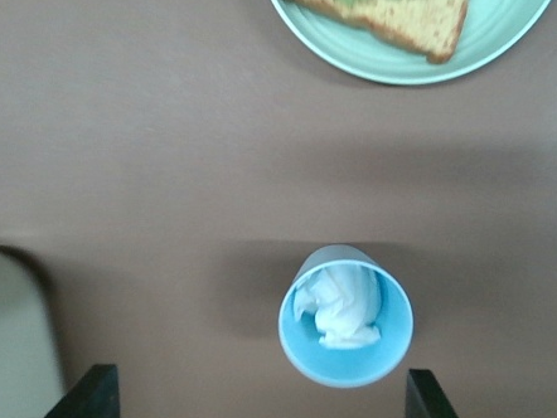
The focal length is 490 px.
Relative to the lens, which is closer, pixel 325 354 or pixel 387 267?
pixel 325 354

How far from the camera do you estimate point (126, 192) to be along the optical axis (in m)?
0.358

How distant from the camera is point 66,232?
14.37 inches

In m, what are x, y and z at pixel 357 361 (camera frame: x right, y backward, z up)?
(0.050, -0.305, -0.096)

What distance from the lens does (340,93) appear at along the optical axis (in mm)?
338

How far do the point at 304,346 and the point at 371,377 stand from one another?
45 millimetres

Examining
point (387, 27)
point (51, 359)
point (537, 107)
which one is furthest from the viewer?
point (51, 359)

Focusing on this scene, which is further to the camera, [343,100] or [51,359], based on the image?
[51,359]

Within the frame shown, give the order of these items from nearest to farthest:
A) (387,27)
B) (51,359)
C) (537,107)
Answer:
(387,27) → (537,107) → (51,359)

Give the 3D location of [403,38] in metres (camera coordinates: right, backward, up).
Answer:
(0.080, -0.308, 0.109)

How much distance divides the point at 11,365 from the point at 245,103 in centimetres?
22.9

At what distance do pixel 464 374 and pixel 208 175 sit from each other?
0.802ft

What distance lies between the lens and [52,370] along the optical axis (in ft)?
1.178

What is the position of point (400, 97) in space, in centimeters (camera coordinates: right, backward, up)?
(8.4, -33.7, 7.7)

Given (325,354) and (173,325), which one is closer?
(325,354)

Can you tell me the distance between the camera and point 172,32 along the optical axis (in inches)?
13.29

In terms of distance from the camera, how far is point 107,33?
340 mm

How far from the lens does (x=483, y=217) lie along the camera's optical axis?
13.64 inches

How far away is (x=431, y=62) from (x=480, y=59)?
1.20 inches

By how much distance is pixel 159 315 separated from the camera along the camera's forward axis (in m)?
0.372

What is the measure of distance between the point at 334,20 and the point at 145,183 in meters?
0.173

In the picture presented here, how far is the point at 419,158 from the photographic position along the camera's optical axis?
342 millimetres

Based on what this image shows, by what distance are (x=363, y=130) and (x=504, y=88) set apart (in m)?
0.101
